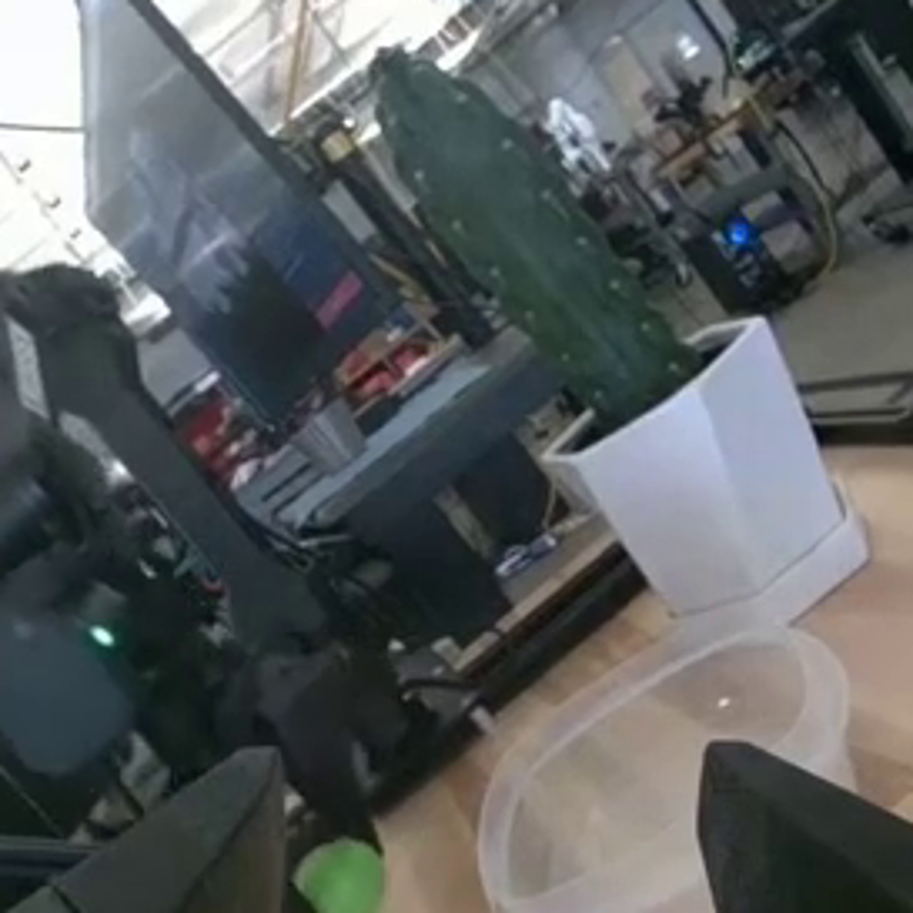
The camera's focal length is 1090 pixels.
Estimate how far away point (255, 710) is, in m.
0.501
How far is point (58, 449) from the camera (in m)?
0.506
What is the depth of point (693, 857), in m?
0.393
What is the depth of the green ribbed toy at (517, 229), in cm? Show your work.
True size ~ 6.4 cm
Edges: (471, 271), (567, 187)
Apparent size = sqrt((567 - 471)**2 + (271 - 187)**2) = 128 px
Depth = focal length * true size / apparent size = 1090 * 6.4 / 128 = 54.5 cm
